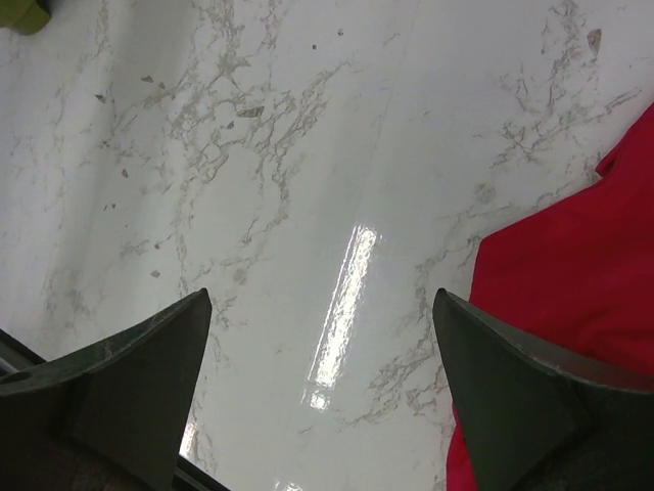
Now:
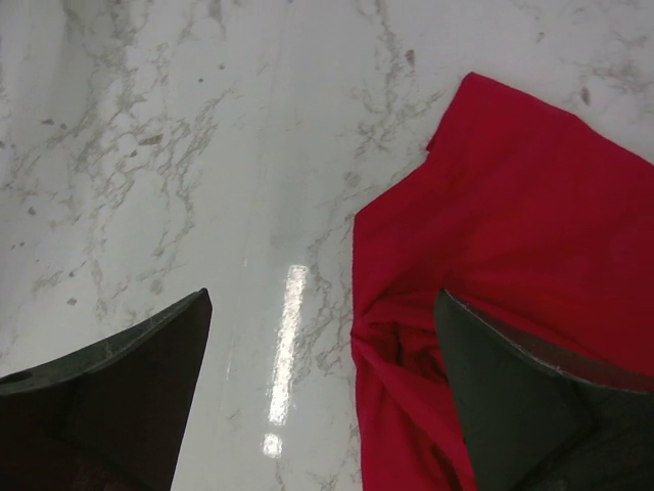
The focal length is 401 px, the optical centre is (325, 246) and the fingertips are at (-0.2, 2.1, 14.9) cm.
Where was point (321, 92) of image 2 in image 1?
[461, 76]
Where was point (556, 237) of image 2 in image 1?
out of view
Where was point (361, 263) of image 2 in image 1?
[480, 298]
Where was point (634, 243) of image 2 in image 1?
out of view
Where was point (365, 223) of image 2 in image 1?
[494, 252]
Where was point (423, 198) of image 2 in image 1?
[581, 236]
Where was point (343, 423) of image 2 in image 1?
[428, 472]
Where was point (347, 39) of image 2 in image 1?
[508, 8]
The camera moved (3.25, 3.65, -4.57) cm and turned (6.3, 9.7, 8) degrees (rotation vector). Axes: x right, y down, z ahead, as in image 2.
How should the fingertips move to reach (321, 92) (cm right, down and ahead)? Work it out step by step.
Same point in image 1: (461, 76)
Lens distortion: small
With the camera's turn undone = (461, 76) rotated by (-6.3, -9.7, -8) degrees = (365, 120)
Disparity in x = 365 - 321 = 44 px
Pixels from centre = 365 - 325 = 40 px
Depth = (focal length × move right - pixels from centre × move ahead) / disparity = (401 × 3.25 - 40 × (-4.57)) / 44 = (1303.25 - (-182.8)) / 44 = 1486.05 / 44 = 33.8 cm
Right of the camera = (x - centre x) × depth / focal length = (321 - 325) × 33.8 / 401 = -0.3 cm
Down from the camera = (y - centre y) × depth / focal length = (92 - 246) × 33.8 / 401 = -13.0 cm
Offset = (right, down, depth) - fingertips = (-0.3, -13.0, 33.8) - (-0.2, 2.1, 14.9) = (-0.1, -15.1, 18.9) cm
Would closing now pinch that exact spot? no
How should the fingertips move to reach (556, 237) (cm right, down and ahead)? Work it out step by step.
Same point in image 1: out of view, so can't triangulate
Estimated depth ≈ 27.0 cm
Right of the camera = (x - centre x) × depth / focal length = (556 - 325) × 27.0 / 401 = 15.6 cm
Down from the camera = (y - centre y) × depth / focal length = (237 - 246) × 27.0 / 401 = -0.6 cm
Offset = (right, down, depth) - fingertips = (15.6, -0.6, 27.0) - (-0.2, 2.1, 14.9) = (15.8, -2.7, 12.1) cm
Would closing now pinch that exact spot? no
